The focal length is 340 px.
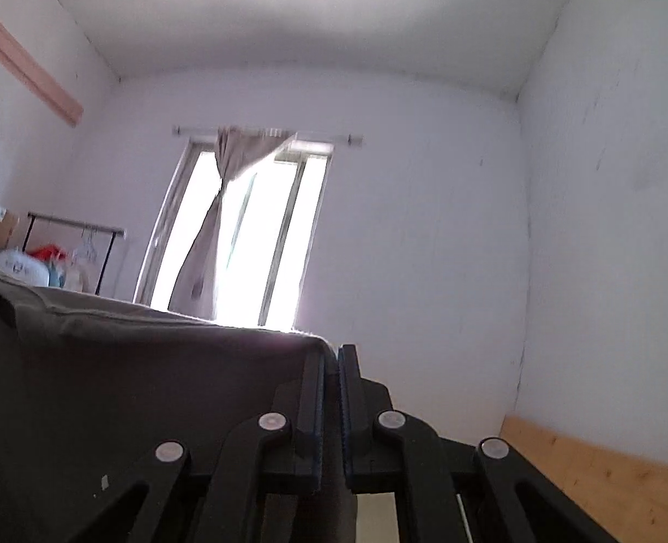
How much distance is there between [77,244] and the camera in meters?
1.619

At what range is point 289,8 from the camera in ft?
5.053

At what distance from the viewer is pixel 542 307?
1.393 meters

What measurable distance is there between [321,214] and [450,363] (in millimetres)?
1008

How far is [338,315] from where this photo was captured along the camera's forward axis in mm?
1618

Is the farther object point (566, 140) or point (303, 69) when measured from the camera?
point (303, 69)

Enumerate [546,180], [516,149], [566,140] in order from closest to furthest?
1. [566,140]
2. [546,180]
3. [516,149]

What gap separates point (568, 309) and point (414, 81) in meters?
1.699

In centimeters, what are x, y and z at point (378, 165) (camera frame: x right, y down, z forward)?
(24.8, -59.4, 180.6)

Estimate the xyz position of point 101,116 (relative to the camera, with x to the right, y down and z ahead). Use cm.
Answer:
(-193.3, -128.1, 207.0)

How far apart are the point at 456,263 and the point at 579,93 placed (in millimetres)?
1106

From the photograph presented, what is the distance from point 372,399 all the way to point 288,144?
6.340 ft

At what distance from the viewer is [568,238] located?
1.238 m

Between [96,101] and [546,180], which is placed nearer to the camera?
[546,180]

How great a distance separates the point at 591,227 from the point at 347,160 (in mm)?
1315

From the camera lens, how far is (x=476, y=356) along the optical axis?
5.004 feet

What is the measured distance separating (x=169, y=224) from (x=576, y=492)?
233.7 centimetres

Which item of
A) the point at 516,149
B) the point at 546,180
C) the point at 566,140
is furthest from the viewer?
the point at 516,149

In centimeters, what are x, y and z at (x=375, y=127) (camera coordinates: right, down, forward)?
(24.9, -85.9, 186.8)

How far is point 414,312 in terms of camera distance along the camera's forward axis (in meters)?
1.600

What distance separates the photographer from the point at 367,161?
181.3cm

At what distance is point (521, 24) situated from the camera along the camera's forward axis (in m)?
1.274
